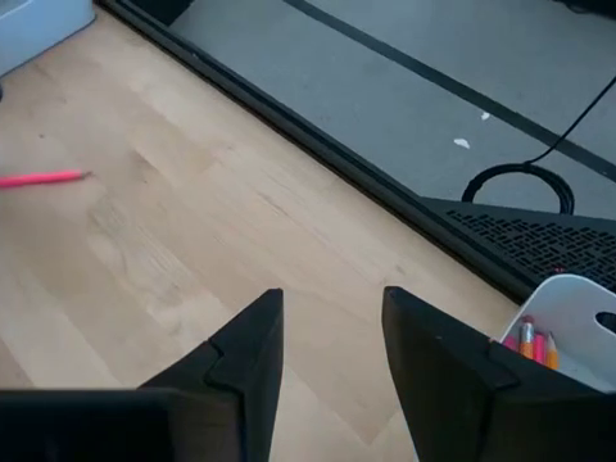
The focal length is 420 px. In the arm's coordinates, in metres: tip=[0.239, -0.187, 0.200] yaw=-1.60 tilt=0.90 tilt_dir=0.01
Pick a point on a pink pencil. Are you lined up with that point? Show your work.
Pink pencil: at (35, 179)
Where the gripper would land if lowered vertically: (322, 412)
Error right in the picture: about -0.270 m
Error up in the picture: about 0.208 m
Picture right, in the arm's axes = (cos(yaw), sin(yaw)) = (cos(-1.60), sin(-1.60)) = (-0.029, -1.000)
Picture up, in the arm's axes = (-sin(yaw), cos(yaw)) = (1.000, -0.029)
Move = error right * picture right + error up * picture up = -0.270 * (-0.029, -1.000) + 0.208 * (1.000, -0.029) = (0.216, 0.264) m
Goal = tip + move = (0.239, -0.187) + (0.216, 0.264) = (0.455, 0.077) m
Distance to move = sqrt(0.216^2 + 0.264^2) = 0.341 m
Lined up (within 0.02 m)? 0.341 >= 0.02, so no
